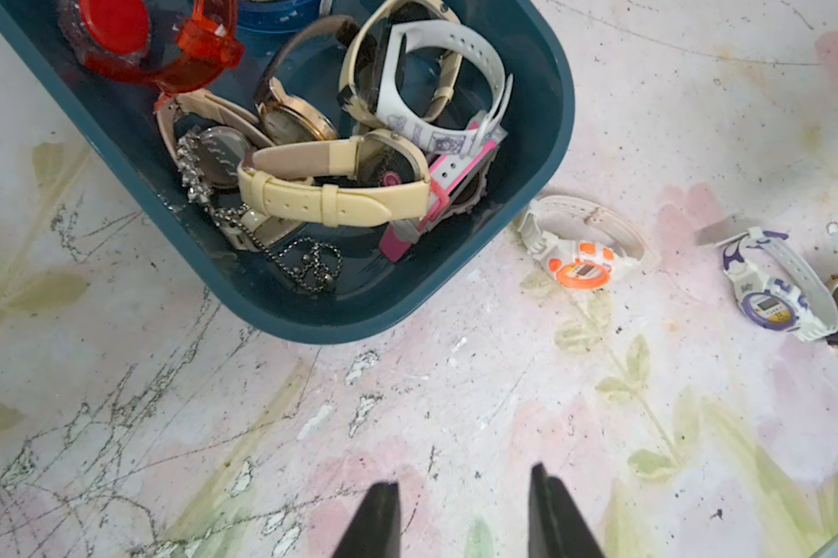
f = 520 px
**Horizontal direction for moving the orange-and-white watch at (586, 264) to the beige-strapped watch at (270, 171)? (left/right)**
left

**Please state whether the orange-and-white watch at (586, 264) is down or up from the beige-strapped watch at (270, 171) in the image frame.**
down

